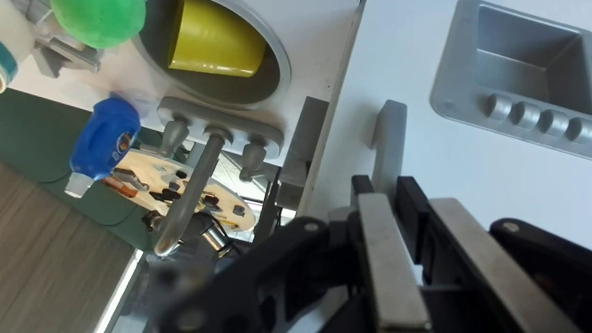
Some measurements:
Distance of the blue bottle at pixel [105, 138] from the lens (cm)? 46.3
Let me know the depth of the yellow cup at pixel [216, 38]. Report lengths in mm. 348
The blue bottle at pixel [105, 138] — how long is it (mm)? 133
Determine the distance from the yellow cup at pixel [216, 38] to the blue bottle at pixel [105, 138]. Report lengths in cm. 22.0
